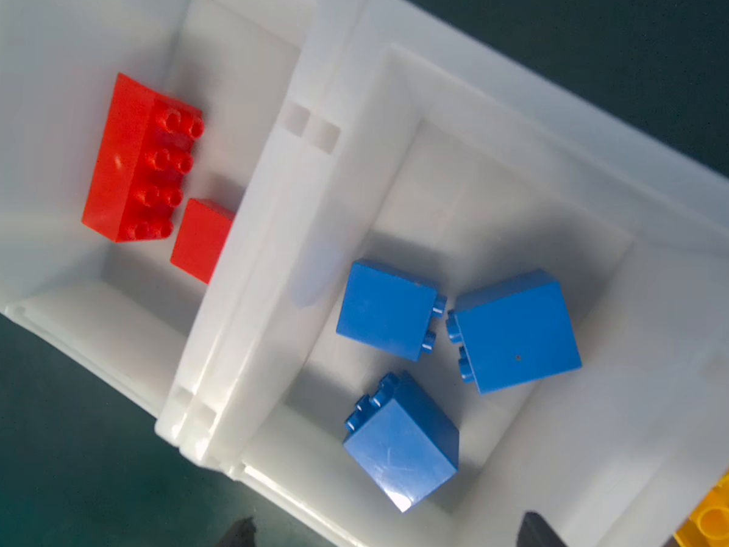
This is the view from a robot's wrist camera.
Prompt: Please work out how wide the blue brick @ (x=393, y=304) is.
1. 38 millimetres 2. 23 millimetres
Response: 1.

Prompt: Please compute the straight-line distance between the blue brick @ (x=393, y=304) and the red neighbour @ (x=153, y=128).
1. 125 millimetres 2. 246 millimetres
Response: 1.

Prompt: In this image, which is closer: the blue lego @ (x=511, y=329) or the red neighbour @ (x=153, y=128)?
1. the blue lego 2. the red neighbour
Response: 1.

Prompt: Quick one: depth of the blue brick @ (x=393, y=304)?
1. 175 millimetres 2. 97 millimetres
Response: 1.

